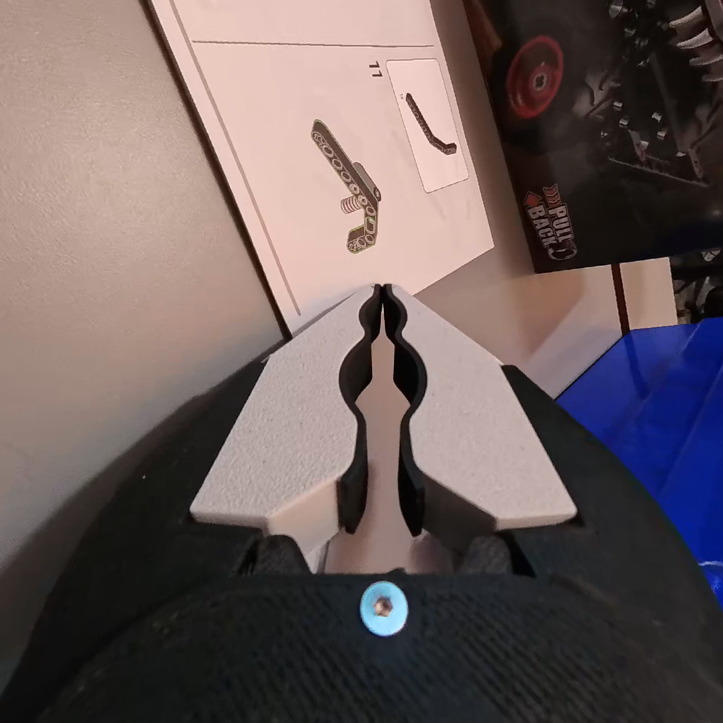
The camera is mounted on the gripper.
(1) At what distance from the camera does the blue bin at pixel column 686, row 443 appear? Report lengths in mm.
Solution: 164 mm
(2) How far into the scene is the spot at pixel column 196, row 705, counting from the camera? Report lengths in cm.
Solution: 4.7 cm
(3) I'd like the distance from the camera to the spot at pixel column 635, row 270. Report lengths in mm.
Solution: 353 mm
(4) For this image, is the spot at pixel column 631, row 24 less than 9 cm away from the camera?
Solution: no
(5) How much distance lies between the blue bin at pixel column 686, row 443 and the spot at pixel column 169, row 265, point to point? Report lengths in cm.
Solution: 20.1 cm
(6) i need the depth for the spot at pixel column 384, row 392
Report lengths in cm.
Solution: 16.2 cm
